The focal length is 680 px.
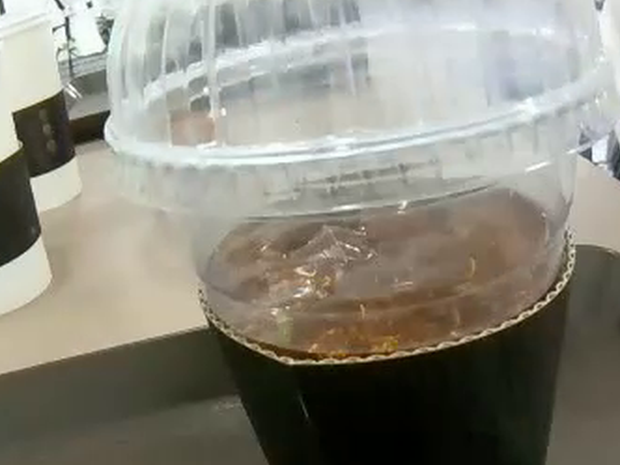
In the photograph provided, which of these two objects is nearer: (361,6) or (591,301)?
(361,6)

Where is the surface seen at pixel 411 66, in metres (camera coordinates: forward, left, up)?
(0.087, -0.013, 0.022)

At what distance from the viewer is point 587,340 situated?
10.80 inches

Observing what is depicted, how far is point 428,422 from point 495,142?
0.052 m

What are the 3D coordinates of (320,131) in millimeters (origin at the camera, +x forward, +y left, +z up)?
(88, -1, 13)

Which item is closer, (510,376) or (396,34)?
(396,34)

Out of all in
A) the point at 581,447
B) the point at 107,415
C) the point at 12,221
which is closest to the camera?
the point at 581,447

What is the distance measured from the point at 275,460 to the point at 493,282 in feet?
0.205

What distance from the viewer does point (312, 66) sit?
0.291 ft

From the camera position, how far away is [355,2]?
3.47 inches

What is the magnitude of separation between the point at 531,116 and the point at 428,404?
51 millimetres

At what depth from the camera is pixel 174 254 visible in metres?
0.424

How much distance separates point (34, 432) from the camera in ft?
0.897

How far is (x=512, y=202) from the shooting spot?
0.319 ft

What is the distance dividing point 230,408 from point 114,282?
16.1 cm

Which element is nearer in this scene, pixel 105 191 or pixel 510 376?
pixel 510 376

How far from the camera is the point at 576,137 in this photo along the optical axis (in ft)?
0.307

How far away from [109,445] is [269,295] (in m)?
0.194

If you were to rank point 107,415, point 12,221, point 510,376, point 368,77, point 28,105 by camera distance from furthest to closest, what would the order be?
1. point 28,105
2. point 12,221
3. point 107,415
4. point 510,376
5. point 368,77

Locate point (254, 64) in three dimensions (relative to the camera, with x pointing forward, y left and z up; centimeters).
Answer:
(9.1, 0.8, 2.3)

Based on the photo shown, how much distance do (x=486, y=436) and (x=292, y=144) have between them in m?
0.067

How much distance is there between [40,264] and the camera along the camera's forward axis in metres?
0.407

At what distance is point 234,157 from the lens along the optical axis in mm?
89
